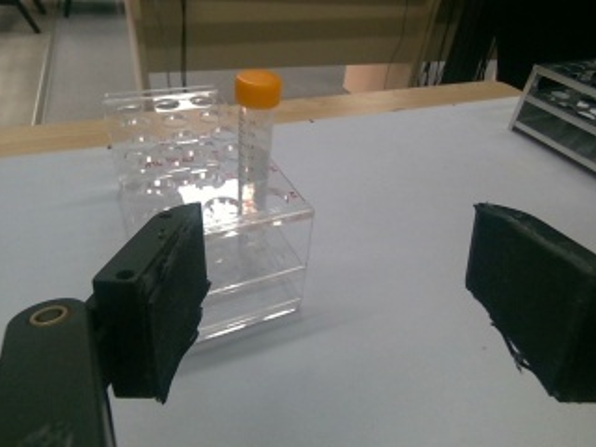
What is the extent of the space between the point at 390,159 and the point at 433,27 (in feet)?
5.101

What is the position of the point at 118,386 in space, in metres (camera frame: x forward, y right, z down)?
(0.071, -0.032, 0.029)

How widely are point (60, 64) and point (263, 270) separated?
2.646m

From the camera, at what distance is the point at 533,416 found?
19.7cm

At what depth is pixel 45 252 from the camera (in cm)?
25.1

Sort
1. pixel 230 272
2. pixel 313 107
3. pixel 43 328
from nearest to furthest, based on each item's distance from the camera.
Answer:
pixel 43 328
pixel 230 272
pixel 313 107

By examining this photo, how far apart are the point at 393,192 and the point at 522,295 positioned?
260 mm

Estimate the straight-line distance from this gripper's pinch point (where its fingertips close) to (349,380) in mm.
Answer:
120

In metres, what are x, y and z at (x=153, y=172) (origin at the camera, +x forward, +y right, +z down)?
(0.212, -0.076, -0.027)

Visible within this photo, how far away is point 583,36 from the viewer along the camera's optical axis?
110.4cm

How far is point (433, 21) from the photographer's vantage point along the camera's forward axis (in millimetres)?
1643

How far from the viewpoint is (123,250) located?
76mm

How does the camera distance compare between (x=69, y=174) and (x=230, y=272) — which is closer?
(x=230, y=272)

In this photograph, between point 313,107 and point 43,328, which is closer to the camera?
point 43,328

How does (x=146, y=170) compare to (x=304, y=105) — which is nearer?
(x=146, y=170)

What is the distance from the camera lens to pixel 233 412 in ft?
0.607

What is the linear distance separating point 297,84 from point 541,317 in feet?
7.785

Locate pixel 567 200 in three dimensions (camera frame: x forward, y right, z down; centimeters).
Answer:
(35.5, 23.7, -2.1)

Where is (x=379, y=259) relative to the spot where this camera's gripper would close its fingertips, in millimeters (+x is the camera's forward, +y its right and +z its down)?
(162, 45, 23)

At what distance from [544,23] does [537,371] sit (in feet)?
4.788

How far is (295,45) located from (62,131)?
1.295 meters

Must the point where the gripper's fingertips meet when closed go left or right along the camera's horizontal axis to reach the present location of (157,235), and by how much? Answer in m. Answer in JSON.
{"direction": "left", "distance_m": 0.037}

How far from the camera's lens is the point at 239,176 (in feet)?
0.683

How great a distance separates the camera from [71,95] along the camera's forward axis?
197.3 cm

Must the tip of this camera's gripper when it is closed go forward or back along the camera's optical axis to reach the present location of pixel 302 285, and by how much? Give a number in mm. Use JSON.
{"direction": "forward", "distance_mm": 112}

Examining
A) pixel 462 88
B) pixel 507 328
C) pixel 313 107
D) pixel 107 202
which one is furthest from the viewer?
pixel 462 88

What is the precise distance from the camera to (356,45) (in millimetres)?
1618
